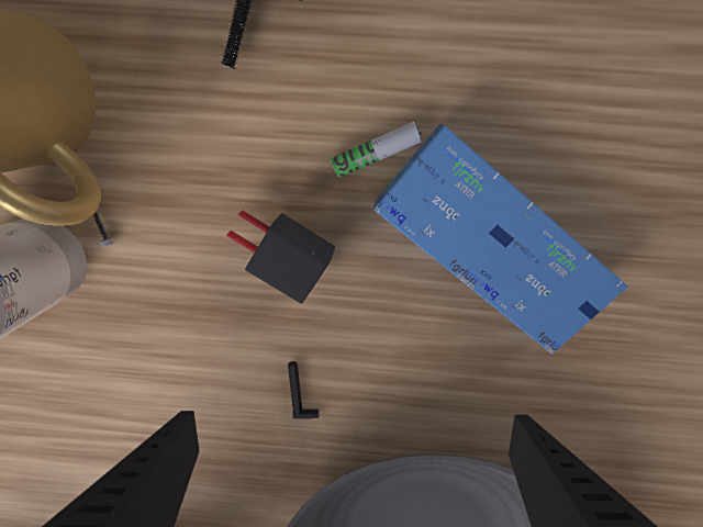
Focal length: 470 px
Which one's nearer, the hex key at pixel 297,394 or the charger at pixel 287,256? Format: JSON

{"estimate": "charger"}

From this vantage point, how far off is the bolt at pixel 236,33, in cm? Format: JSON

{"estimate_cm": 20.9}

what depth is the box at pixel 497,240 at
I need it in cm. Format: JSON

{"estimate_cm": 22.5}

